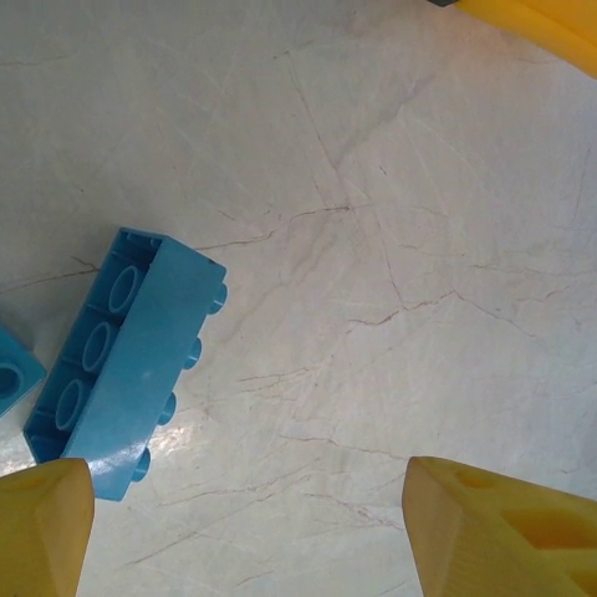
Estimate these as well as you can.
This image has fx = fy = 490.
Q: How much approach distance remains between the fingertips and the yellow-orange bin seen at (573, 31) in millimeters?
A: 142 mm
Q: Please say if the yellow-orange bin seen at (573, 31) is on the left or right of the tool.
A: Right
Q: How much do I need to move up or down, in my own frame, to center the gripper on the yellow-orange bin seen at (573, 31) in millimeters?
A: Up by 83 mm
